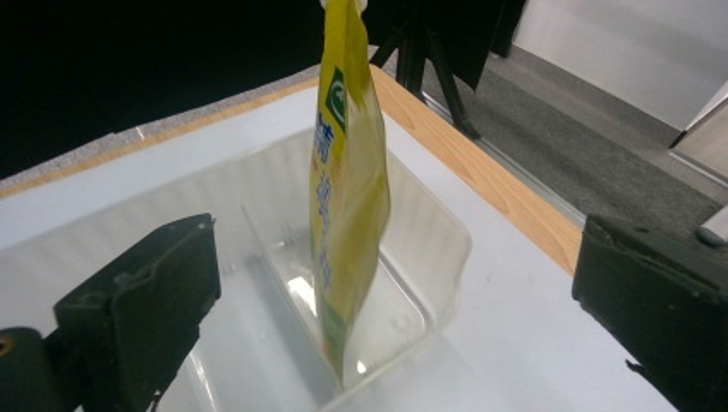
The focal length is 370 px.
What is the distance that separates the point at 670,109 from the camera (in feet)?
4.21

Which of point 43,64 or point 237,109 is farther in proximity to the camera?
point 43,64

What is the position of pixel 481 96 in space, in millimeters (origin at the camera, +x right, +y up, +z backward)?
(485, 445, -1527)

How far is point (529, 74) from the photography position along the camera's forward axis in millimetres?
1620

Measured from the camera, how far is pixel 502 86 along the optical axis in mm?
1571

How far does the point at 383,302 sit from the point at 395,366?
4.6 centimetres

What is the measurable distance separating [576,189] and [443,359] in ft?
3.84

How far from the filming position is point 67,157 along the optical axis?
1.24 metres

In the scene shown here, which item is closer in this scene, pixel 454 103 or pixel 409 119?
pixel 409 119

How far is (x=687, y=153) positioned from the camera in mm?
1309

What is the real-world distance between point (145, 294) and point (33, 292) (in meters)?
0.21

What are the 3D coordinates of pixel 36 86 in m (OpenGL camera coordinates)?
(-0.824, 0.300, -0.936)

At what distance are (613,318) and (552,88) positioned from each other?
5.696ft

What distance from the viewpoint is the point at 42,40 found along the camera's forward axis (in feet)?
2.88

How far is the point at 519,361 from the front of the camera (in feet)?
0.80

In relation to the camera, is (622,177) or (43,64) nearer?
(43,64)

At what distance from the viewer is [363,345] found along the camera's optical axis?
0.832ft

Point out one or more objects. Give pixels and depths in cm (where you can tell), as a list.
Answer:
- container [430, 258]: 24.0 cm
- pouch [347, 198]
